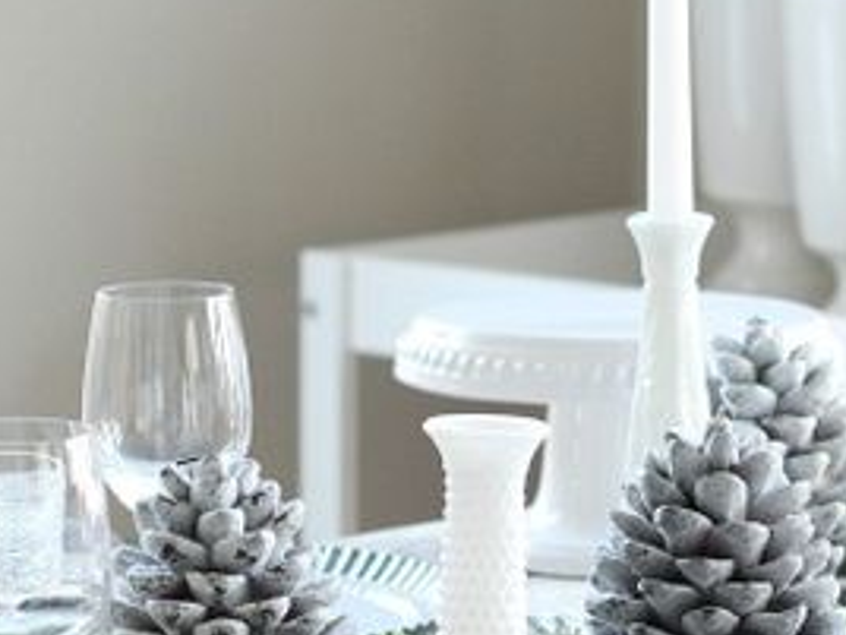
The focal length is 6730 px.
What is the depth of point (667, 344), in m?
3.522
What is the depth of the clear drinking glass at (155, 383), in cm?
330.8
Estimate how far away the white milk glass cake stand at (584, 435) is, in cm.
375.7
